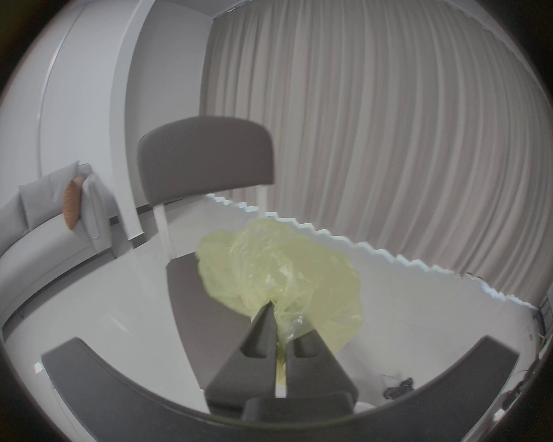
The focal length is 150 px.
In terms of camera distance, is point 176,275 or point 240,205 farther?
point 240,205

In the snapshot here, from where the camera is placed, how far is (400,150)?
861 millimetres

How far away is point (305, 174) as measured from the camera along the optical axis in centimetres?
131.0

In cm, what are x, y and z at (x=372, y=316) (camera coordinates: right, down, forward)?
(52.9, 53.1, 65.0)

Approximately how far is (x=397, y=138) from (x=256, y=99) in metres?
1.335

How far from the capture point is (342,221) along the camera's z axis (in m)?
1.291

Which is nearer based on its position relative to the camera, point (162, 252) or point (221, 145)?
point (221, 145)

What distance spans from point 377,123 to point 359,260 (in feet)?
3.580

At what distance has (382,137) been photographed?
2.867ft

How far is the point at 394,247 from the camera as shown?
3.598 ft

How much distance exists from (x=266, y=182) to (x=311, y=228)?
1.111 m

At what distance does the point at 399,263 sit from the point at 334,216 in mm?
735

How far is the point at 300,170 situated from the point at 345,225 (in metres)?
0.664

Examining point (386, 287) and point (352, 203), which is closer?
point (386, 287)

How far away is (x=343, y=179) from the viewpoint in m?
1.171

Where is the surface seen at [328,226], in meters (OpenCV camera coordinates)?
(0.496, 0.046, 1.402)

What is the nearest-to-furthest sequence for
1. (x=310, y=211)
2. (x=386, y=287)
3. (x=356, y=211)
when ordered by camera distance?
(x=386, y=287)
(x=356, y=211)
(x=310, y=211)

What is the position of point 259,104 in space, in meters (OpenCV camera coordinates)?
(-0.188, -1.181, 1.253)

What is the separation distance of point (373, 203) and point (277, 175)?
0.928m

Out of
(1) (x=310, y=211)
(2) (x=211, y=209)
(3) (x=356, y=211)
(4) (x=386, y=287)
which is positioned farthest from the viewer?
(2) (x=211, y=209)

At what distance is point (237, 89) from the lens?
127.9 cm

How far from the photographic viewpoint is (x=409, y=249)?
3.426 ft

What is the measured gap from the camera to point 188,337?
19.6 cm
